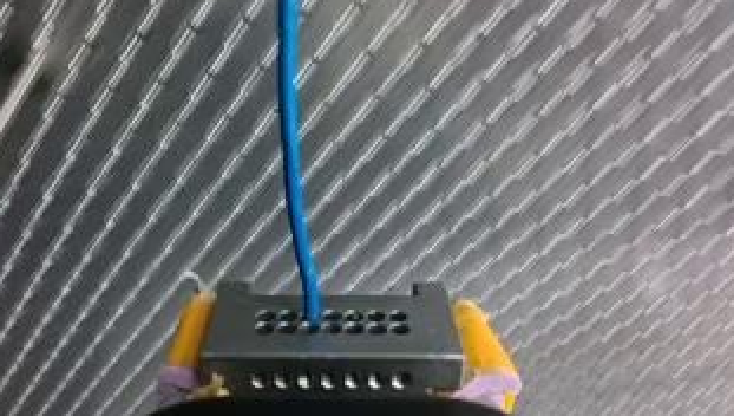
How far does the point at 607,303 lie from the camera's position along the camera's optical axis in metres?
0.361

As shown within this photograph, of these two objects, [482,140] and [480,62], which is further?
[482,140]

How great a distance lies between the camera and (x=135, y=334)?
1.222ft

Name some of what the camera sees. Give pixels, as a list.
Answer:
- connector (333, 339)

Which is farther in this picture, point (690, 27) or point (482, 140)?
point (482, 140)

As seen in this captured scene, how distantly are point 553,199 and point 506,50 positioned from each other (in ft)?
0.260

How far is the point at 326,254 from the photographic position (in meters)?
0.333

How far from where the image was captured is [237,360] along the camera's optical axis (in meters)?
0.109

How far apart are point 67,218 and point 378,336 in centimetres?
24.3

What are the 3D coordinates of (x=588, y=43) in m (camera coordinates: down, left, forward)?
(-0.059, -0.079, 0.262)

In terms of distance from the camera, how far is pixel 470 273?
1.128 feet

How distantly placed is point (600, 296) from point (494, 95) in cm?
13.6

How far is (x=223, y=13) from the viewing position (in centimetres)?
24.9

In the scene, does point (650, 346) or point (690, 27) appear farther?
point (650, 346)

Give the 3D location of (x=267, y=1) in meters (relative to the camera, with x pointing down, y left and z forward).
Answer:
(-0.072, 0.035, 0.246)

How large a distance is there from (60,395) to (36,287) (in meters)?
0.100

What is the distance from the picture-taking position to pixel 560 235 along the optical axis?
1.075 feet

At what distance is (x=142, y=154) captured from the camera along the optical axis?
0.952 ft
